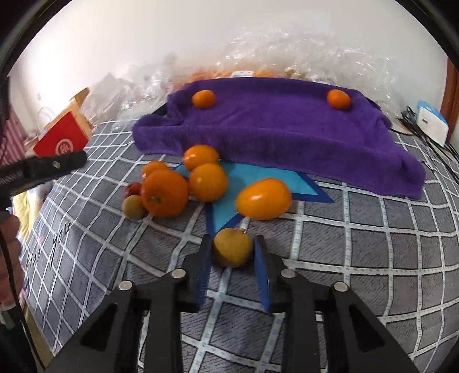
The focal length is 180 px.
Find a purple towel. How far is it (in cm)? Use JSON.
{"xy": [270, 122], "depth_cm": 21.8}
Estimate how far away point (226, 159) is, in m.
0.181
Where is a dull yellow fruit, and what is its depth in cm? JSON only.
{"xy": [233, 246], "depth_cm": 10.4}
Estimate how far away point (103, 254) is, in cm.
12.8
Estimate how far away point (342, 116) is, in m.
0.214
